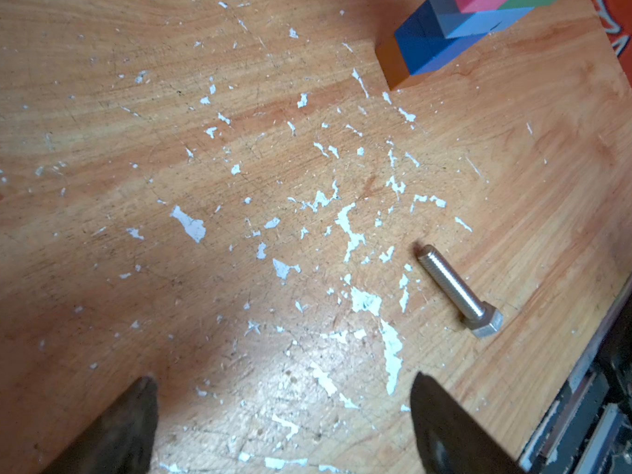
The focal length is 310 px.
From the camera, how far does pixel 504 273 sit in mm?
270

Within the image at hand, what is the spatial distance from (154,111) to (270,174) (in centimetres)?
6.8

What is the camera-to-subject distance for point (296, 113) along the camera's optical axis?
0.621 feet

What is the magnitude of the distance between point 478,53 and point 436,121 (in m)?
0.104

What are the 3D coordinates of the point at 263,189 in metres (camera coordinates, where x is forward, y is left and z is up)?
(0.171, 0.030, 0.026)

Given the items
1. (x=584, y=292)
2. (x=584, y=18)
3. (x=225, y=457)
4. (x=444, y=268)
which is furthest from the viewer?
(x=584, y=18)

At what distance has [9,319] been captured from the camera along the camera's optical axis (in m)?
0.109

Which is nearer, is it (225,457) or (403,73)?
(225,457)

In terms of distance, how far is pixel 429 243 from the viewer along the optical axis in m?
0.232

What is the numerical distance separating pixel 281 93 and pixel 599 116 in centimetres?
43.4

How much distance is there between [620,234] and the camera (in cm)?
38.6

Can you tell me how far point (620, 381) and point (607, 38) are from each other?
17.13 inches

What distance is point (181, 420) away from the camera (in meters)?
0.137

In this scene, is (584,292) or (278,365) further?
(584,292)

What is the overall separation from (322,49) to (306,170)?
8.5 cm

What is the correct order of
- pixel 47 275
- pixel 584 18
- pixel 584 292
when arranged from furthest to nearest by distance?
1. pixel 584 18
2. pixel 584 292
3. pixel 47 275

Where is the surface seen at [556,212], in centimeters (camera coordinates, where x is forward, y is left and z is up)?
(32.4, -22.5, 2.4)

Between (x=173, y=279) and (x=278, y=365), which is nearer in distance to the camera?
(x=173, y=279)

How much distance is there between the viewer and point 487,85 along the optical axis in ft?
0.989

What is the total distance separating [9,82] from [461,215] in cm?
28.2

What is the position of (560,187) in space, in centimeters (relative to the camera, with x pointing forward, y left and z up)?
(33.7, -23.9, 4.8)

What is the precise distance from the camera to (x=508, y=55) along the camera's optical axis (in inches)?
12.91

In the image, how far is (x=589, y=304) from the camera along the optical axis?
1.075 ft
